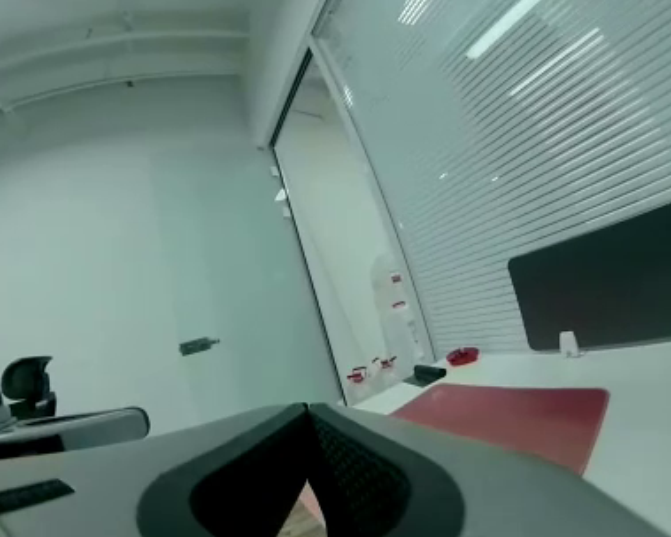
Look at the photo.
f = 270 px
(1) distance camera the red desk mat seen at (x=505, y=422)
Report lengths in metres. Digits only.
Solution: 0.380
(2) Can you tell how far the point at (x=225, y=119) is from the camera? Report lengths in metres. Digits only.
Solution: 1.899
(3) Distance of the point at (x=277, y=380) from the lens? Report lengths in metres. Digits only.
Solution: 1.532
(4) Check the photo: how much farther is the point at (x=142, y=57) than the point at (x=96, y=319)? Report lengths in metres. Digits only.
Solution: 0.392
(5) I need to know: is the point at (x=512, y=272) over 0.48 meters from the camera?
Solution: Yes.
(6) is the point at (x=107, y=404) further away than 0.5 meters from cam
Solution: Yes.
